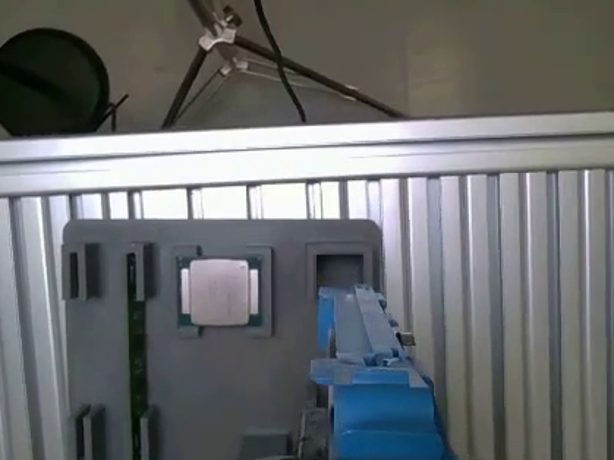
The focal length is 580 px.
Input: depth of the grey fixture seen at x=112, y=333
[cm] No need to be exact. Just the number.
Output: 37
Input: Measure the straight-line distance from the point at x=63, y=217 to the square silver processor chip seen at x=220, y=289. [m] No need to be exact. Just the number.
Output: 0.12
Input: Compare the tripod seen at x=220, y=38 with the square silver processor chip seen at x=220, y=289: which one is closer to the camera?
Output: square silver processor chip
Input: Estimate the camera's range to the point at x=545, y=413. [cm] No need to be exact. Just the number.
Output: 39
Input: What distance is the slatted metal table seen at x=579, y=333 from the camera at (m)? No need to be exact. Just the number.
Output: 0.39
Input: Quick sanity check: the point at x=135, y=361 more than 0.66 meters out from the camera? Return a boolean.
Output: False
